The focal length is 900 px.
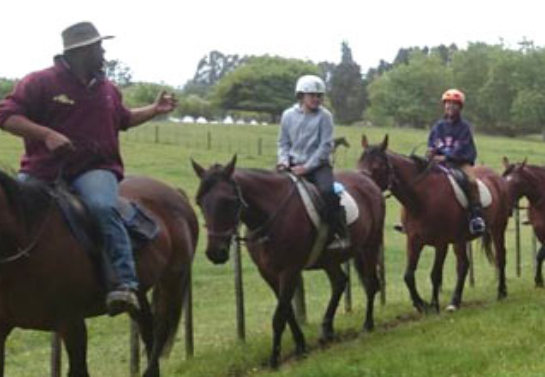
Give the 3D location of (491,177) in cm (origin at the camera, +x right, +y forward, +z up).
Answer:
(373, 1516, 19)

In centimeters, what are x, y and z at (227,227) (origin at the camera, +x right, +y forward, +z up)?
(-47, 964, -41)

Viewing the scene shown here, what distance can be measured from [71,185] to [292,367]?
3591mm

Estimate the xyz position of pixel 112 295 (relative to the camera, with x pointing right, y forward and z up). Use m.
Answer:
(-1.29, 7.47, -0.87)

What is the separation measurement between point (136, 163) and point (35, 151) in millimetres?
43570

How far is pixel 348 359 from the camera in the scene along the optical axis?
9873 mm

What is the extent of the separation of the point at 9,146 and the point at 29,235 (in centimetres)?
5023

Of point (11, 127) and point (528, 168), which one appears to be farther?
point (528, 168)

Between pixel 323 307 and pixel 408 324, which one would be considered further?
pixel 323 307

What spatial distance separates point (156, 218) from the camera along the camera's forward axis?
30.2 feet

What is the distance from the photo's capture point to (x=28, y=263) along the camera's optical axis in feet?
23.6

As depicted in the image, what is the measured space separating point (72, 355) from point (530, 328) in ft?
17.7

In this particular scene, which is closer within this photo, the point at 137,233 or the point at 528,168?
the point at 137,233

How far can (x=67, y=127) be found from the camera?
306 inches

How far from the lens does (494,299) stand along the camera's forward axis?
49.3 feet

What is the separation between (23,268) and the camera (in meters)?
7.20

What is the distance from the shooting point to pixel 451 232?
1373 cm

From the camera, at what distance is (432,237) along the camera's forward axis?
1358cm

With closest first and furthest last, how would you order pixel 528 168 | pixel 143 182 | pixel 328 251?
pixel 143 182, pixel 328 251, pixel 528 168

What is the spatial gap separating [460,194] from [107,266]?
751cm

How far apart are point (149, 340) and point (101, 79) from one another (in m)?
2.85

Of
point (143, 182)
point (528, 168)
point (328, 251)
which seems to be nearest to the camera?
point (143, 182)

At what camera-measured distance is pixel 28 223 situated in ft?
23.7
